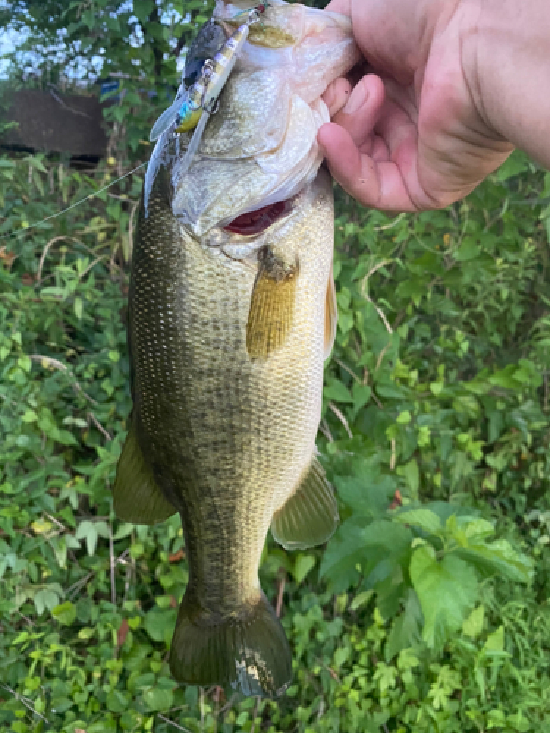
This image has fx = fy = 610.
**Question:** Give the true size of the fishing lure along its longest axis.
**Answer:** I'd put the fishing lure at 3.8in.

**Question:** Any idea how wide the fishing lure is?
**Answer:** Approximately 0.6in.

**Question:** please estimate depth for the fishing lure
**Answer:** Around 12.6in.

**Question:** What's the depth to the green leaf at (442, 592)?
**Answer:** Close to 17.2in.

